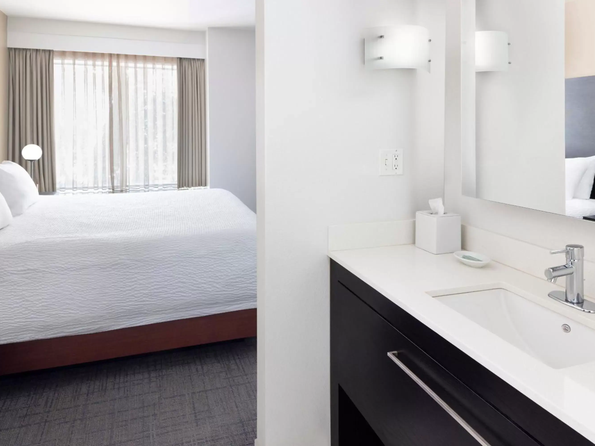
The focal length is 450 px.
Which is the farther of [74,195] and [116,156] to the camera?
[116,156]

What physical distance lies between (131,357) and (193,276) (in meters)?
0.66

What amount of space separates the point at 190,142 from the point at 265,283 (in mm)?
4500

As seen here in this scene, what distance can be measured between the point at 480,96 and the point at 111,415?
210cm

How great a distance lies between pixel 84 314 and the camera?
2.37 meters

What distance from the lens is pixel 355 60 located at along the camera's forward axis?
166 centimetres

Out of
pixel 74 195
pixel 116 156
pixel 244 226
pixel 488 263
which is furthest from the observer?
pixel 116 156

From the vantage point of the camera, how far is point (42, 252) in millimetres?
2368

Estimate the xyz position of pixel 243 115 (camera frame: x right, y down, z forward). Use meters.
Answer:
(-0.68, -1.37, 5.72)

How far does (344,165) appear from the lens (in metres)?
1.69

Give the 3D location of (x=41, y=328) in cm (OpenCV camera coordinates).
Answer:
(-131, 54, 230)

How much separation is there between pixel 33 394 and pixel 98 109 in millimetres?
4019

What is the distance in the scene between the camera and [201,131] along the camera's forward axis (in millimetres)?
5817

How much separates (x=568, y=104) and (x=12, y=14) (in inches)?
221

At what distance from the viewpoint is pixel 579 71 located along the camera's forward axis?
46.5 inches

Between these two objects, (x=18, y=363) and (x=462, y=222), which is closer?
(x=462, y=222)

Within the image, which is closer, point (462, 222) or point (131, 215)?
point (462, 222)

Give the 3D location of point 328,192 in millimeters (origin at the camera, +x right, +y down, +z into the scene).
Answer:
(117, -113, 1682)

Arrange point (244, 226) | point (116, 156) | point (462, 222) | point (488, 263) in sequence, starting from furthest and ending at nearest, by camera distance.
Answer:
point (116, 156)
point (244, 226)
point (462, 222)
point (488, 263)

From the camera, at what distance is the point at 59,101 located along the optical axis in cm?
530

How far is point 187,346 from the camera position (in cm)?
275

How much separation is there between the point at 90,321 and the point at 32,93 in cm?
389

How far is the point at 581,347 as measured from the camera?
1.06m
